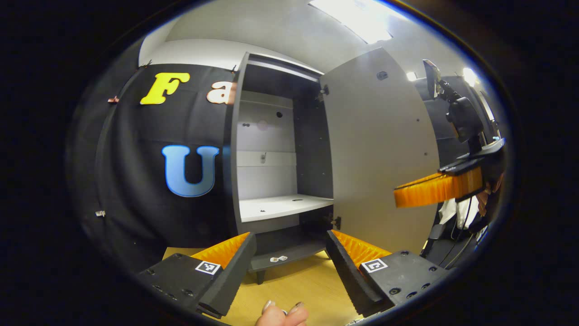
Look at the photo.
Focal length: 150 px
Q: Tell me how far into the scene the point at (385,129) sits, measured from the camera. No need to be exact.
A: Approximately 13 inches.
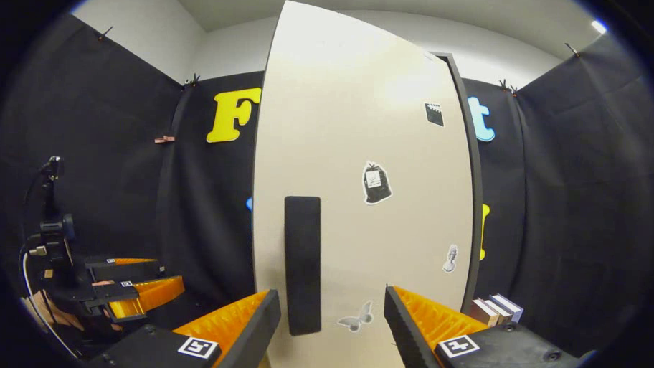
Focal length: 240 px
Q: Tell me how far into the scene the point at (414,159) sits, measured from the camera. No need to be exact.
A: Approximately 12 inches.
